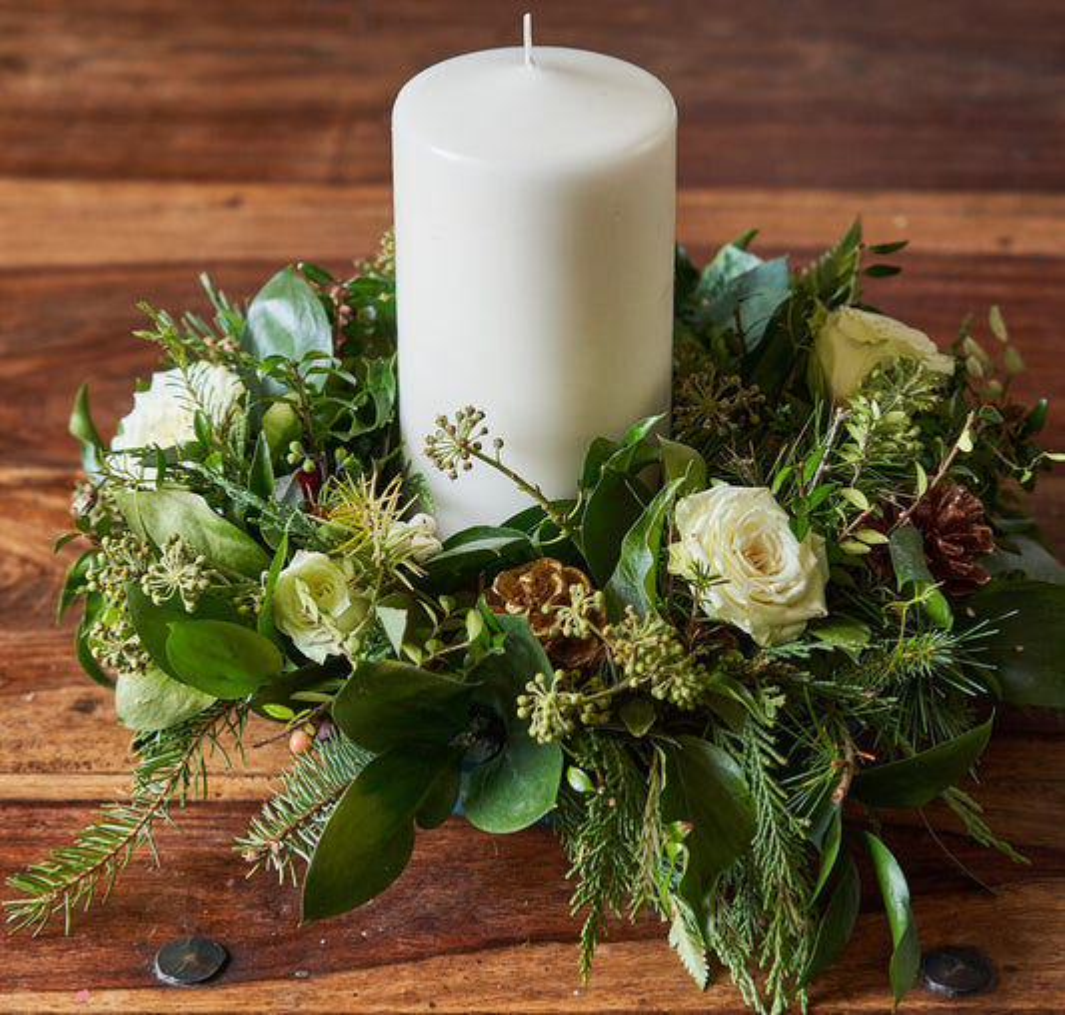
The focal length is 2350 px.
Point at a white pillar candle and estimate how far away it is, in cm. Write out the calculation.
Location: (532, 260)
Edges: (508, 516), (548, 48)
Size in the image = sqrt((548 - 508)**2 + (516 - 48)**2) = 470 px
True size ~ 12.7 cm
Depth = focal length * true size / size in the image = 2350 * 12.7 / 470 = 63.5 cm
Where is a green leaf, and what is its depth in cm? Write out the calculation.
Location: (520, 754)
Edges: (510, 830), (514, 618)
Size in the image = sqrt((514 - 510)**2 + (830 - 618)**2) = 212 px
True size ~ 5.6 cm
Depth = focal length * true size / size in the image = 2350 * 5.6 / 212 = 62.1 cm
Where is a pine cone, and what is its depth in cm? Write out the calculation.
Location: (542, 596)
Edges: (514, 568), (588, 662)
Size in the image = sqrt((588 - 514)**2 + (662 - 568)**2) = 120 px
True size ~ 3.2 cm
Depth = focal length * true size / size in the image = 2350 * 3.2 / 120 = 62.7 cm
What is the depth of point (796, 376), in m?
0.734
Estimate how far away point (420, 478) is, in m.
0.678
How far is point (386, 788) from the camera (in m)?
0.617
